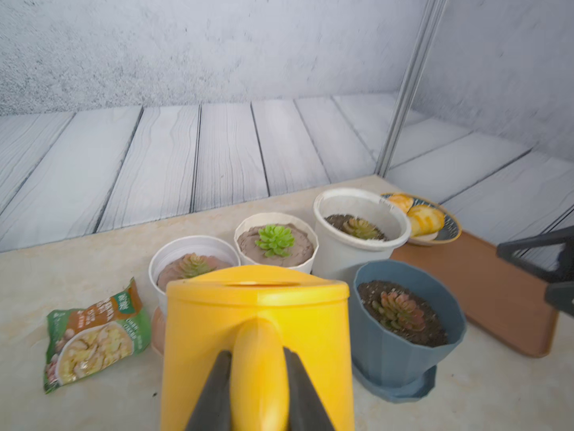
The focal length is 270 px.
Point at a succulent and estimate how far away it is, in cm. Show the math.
Pixel: (403, 317)
Edges: (374, 308), (423, 313)
Size in the image = √((423 - 374)² + (313 - 308)²) = 49 px
Actual size ≈ 6.4 cm
Depth = focal length × actual size / size in the image = 270 × 6.4 / 49 = 35.3 cm
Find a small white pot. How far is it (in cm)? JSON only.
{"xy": [345, 252], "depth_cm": 43.6}
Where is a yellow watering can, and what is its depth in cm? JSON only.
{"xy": [257, 358], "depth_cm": 6.4}
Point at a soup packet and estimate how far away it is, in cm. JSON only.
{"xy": [96, 335], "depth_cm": 40.1}
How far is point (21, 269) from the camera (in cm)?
51.0
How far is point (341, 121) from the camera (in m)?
0.786
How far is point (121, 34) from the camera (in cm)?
47.8
